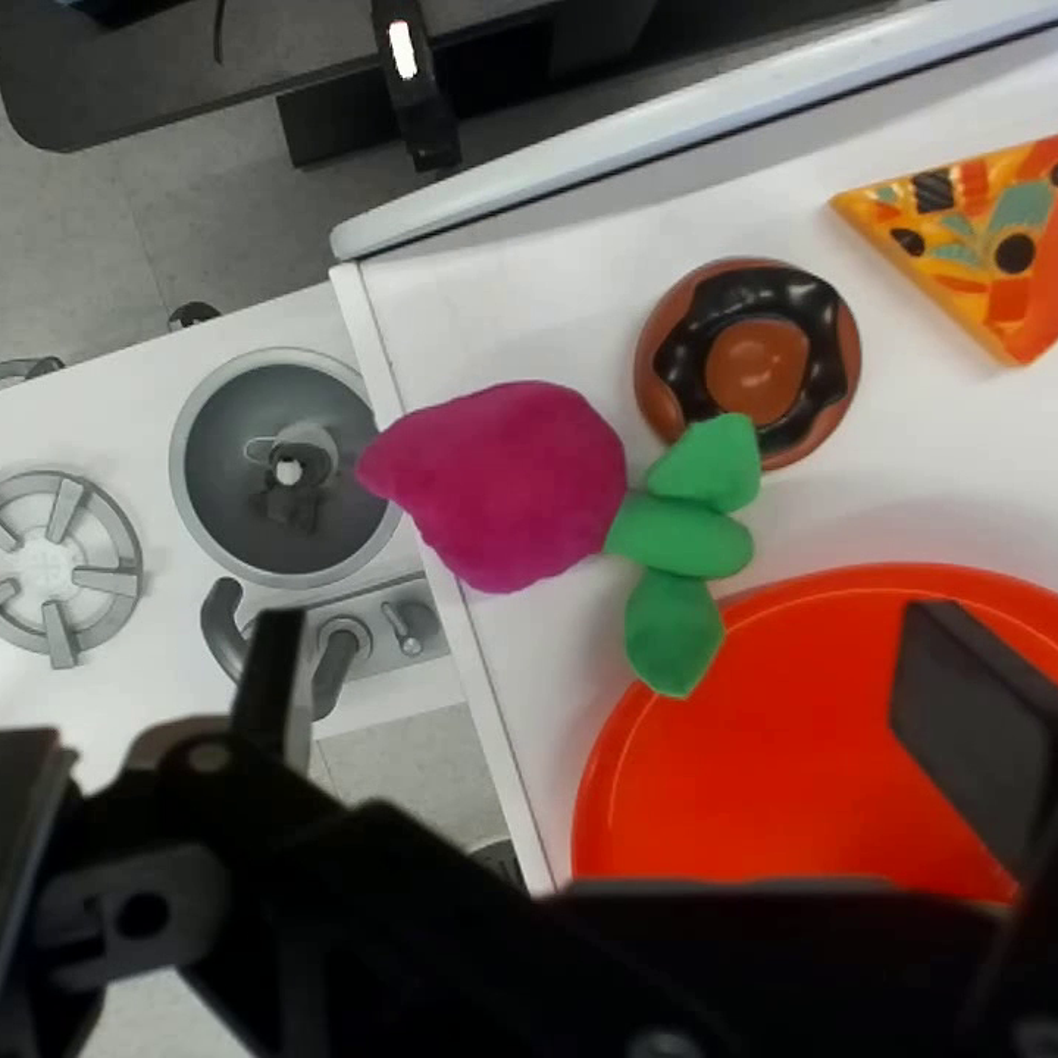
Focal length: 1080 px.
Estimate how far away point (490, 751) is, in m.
0.345
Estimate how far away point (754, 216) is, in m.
0.306
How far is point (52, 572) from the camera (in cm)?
75.1
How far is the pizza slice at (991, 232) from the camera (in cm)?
28.5
